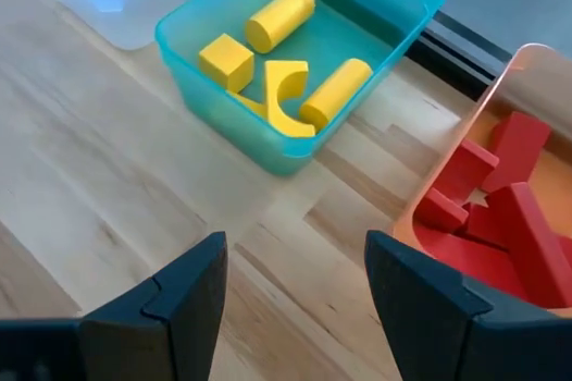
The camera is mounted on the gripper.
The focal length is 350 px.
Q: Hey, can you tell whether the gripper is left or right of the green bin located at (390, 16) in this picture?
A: left
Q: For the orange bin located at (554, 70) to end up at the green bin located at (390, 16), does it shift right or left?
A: left
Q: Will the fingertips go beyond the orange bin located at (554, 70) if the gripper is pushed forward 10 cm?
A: no
